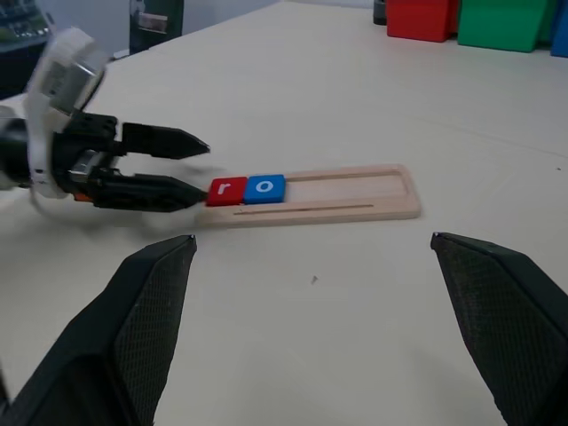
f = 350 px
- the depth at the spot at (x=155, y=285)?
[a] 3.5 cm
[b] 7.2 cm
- b
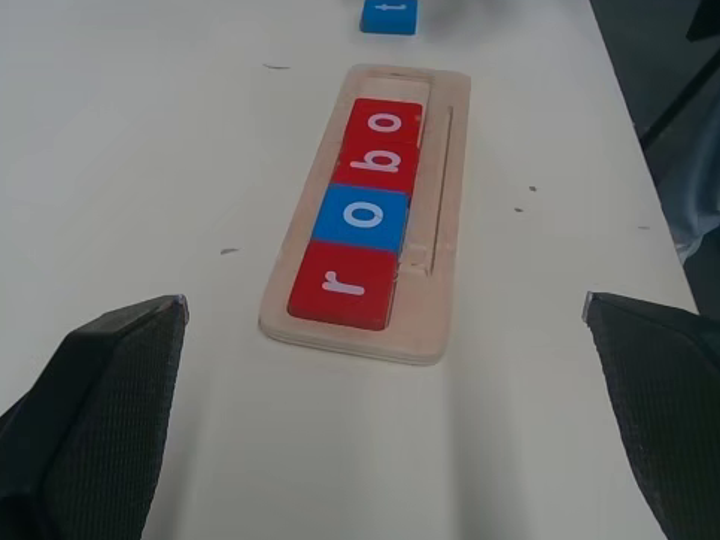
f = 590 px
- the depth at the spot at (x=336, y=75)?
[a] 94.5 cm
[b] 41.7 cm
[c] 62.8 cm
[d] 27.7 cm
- d
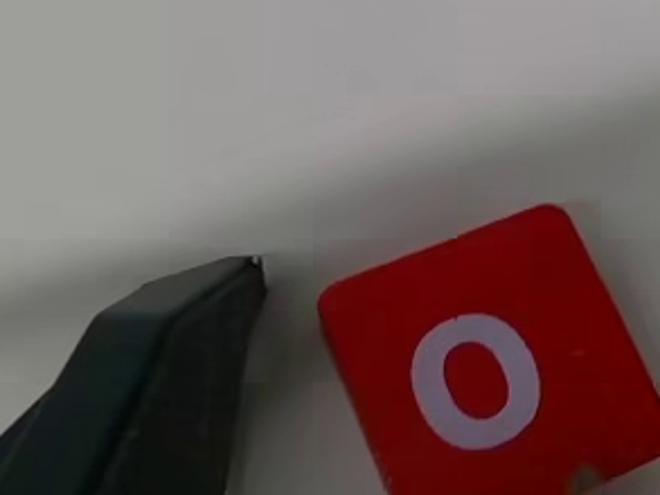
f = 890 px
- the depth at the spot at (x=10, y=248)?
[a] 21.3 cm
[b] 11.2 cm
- b
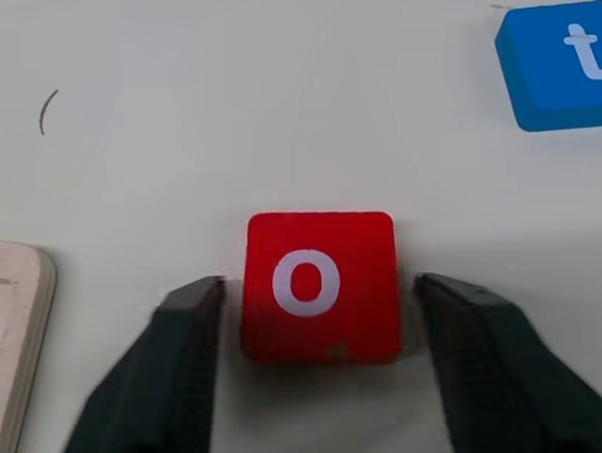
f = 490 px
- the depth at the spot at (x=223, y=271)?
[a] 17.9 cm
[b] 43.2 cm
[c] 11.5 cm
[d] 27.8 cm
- c
